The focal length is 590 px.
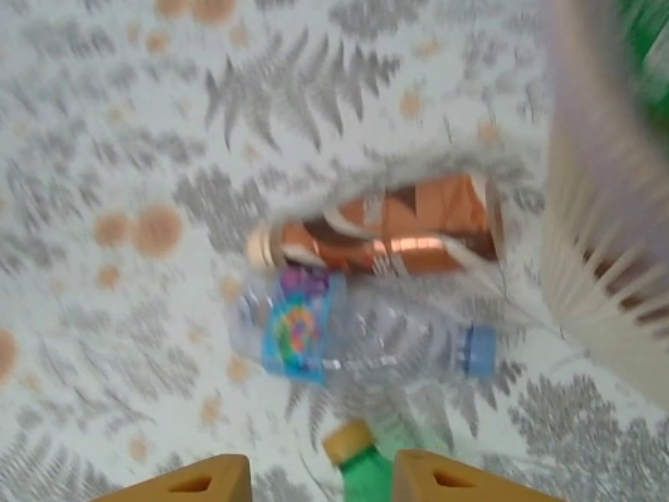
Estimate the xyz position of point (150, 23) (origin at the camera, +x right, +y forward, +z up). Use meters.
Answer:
(-0.156, 0.497, 0.193)

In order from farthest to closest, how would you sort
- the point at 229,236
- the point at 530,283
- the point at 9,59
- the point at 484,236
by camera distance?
the point at 9,59 > the point at 229,236 > the point at 530,283 > the point at 484,236

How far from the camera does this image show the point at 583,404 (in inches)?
13.95

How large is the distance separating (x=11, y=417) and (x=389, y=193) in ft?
1.13

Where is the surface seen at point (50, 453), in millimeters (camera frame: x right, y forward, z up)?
(-217, 435, -154)

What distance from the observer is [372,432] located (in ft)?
1.25

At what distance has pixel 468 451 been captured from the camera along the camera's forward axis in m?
0.36

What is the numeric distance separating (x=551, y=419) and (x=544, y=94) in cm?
21.2

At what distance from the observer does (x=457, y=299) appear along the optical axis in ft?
1.27

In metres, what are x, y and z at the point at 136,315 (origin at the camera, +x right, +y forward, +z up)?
(-0.151, 0.442, -0.050)

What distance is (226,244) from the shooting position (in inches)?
17.16

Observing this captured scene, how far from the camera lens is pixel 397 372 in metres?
0.37

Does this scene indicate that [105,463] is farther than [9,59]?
No

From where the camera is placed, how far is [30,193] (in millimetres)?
492

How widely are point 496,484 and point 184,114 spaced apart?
1.439 ft

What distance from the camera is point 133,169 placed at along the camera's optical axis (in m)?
0.47

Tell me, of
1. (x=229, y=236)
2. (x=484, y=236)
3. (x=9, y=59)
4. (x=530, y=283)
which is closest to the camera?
(x=484, y=236)

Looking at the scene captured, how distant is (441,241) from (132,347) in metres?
0.25

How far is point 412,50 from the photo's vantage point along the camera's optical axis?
1.418 ft

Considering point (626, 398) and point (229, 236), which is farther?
point (229, 236)

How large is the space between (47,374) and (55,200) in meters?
0.14

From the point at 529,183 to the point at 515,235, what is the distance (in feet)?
0.12

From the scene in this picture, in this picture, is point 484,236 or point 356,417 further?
point 356,417
